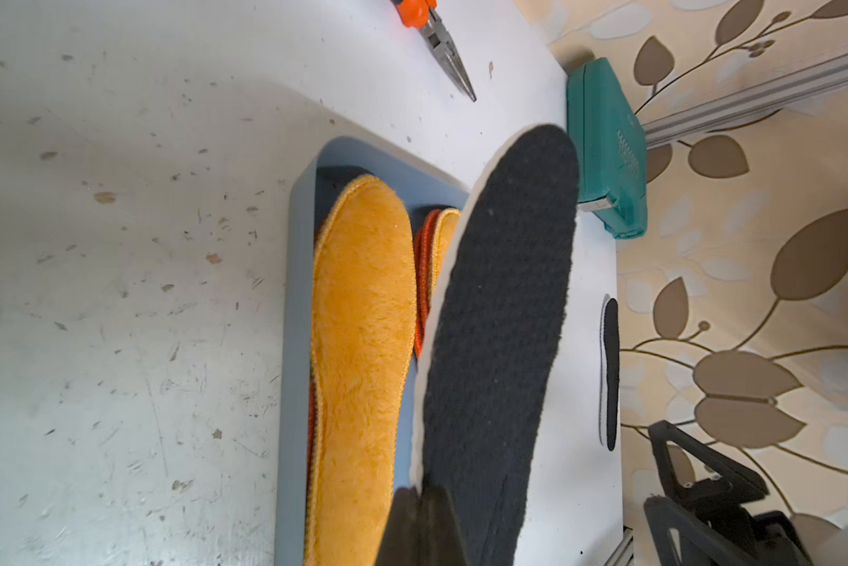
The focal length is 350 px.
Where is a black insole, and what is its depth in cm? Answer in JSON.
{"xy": [502, 311], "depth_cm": 12.5}
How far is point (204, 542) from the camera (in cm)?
16.8
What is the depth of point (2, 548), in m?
0.123
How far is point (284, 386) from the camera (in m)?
0.194
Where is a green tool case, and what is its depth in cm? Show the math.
Pixel: (604, 130)
Edges: (595, 60), (622, 237)
Size in the image = sqrt((622 - 595)**2 + (237 - 60)**2) = 179 px
True size ~ 26.7 cm
Distance from the camera = focal length * true size / size in the image = 350 * 26.7 / 179 = 52.2 cm
